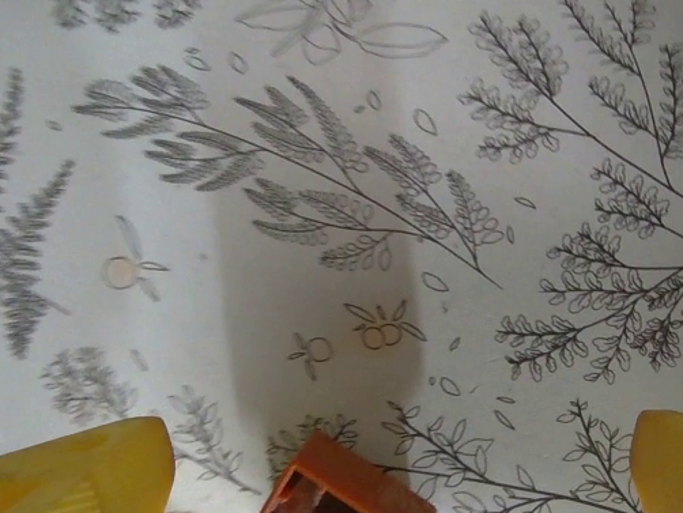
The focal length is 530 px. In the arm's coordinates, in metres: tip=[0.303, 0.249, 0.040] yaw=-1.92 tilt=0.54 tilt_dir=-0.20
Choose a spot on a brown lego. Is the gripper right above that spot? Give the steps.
Brown lego: pixel (332, 512)
Going straight down, the gripper lands at: (411, 407)
Gap right in the image ~ -0.016 m
Gap up in the image ~ -0.018 m
Image right, in the arm's axes = (cos(yaw), sin(yaw)) = (cos(-1.92), sin(-1.92)) = (-0.342, -0.940)
Image up, in the arm's axes = (-sin(yaw), cos(yaw)) = (0.940, -0.342)
Move = gap right * image right + gap up * image up = -0.016 * (-0.342, -0.940) + (-0.018) * (0.940, -0.342) = (-0.011, 0.021) m
New position = tip + move = (0.303, 0.249) + (-0.011, 0.021) = (0.292, 0.270) m
Length of the move = sqrt((-0.011)**2 + 0.021**2) = 0.024 m
Lined up (within 0.02 m)? 0.024 >= 0.02, so no
